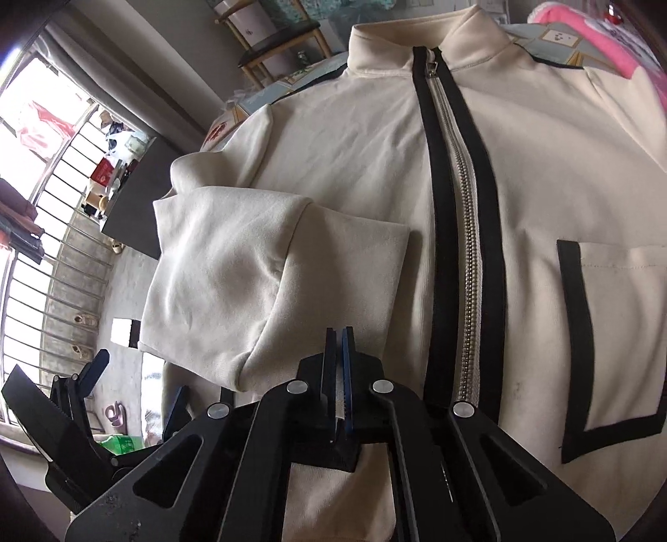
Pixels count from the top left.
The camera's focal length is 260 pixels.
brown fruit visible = No
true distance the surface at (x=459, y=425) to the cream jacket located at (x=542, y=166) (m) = 0.163
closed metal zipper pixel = (x=468, y=249)
